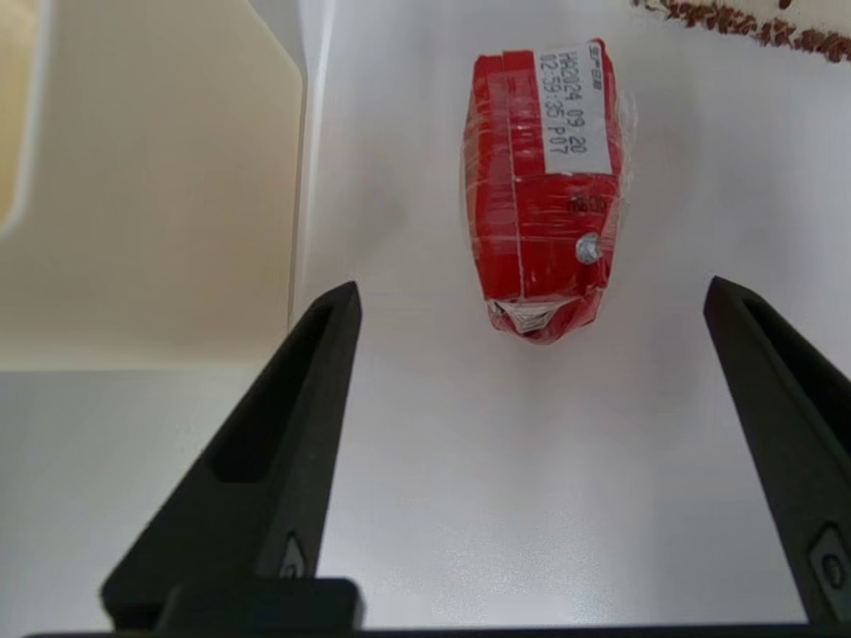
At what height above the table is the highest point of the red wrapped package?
9.0 centimeters.
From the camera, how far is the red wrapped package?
10.1 centimeters.
